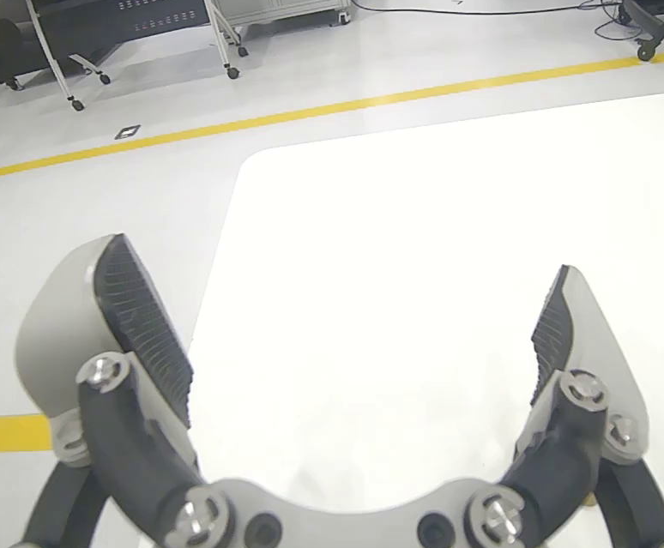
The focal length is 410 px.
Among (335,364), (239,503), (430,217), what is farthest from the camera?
(430,217)

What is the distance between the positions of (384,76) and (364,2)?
130.6cm

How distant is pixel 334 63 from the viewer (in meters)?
2.26

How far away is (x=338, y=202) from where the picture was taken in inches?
14.90

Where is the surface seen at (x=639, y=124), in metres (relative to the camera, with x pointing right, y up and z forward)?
(0.295, 0.142, 0.359)

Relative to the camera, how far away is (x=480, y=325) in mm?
268

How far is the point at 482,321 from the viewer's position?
0.27 meters

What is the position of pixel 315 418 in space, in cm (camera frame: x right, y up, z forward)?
(-1.0, -8.8, 25.6)

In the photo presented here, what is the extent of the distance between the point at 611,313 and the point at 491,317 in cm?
7.5

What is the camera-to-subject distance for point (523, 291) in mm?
276

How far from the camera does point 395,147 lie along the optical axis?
0.41 m

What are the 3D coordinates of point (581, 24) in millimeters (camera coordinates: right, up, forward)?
(1347, 1351, 2012)

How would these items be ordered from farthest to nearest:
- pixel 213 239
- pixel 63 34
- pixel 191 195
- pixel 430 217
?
pixel 63 34 > pixel 191 195 > pixel 213 239 > pixel 430 217

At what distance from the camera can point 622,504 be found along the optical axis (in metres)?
0.07

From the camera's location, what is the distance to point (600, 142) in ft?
1.16

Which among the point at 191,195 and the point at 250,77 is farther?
the point at 250,77

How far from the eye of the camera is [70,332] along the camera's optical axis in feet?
0.30

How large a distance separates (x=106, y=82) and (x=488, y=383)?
10.265 feet

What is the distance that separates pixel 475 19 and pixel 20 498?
291.5 cm

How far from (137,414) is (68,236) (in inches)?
72.28

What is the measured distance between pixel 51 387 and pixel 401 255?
26.0cm

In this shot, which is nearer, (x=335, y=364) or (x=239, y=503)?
(x=239, y=503)
